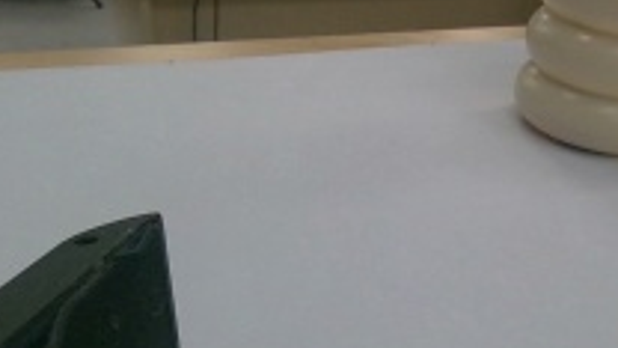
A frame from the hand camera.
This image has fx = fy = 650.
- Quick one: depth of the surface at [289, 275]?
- Around 237 millimetres
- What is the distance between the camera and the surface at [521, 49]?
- Around 505 millimetres
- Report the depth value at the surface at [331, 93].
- Around 399 millimetres
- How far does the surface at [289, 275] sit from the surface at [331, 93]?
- Around 184 millimetres
